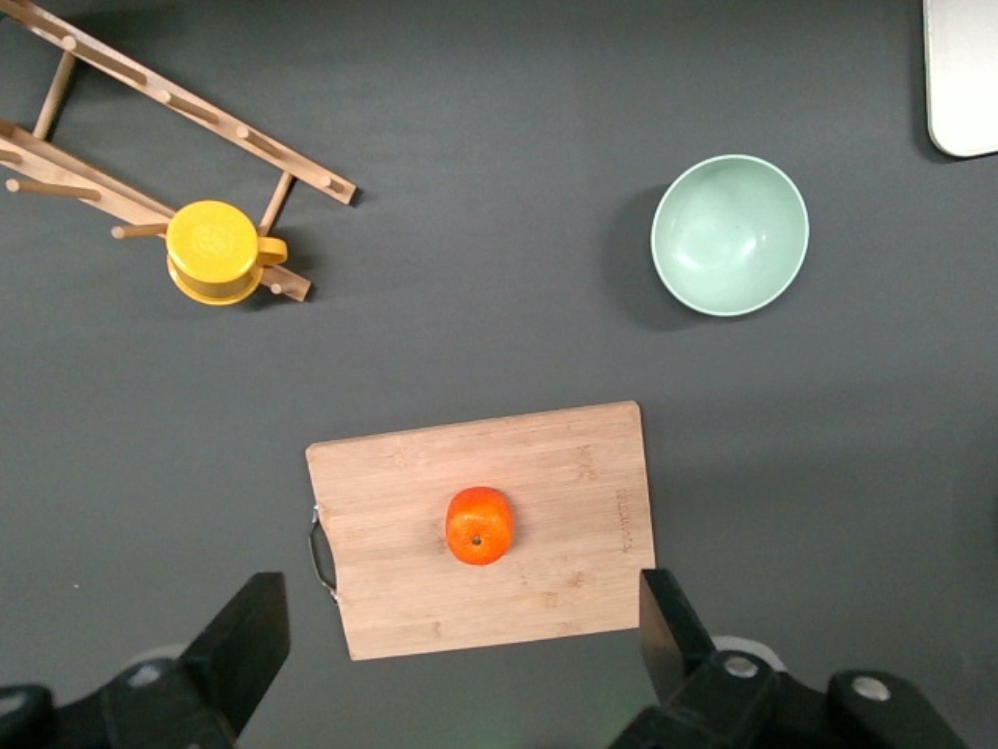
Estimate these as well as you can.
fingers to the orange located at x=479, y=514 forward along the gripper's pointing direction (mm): 382
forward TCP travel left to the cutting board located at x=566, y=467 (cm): 42.9
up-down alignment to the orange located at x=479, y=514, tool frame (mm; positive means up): -93
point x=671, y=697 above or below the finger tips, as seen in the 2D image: below
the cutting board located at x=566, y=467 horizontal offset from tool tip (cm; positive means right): 7.2
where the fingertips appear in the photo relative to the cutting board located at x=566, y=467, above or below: below
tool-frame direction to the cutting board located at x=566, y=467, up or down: down
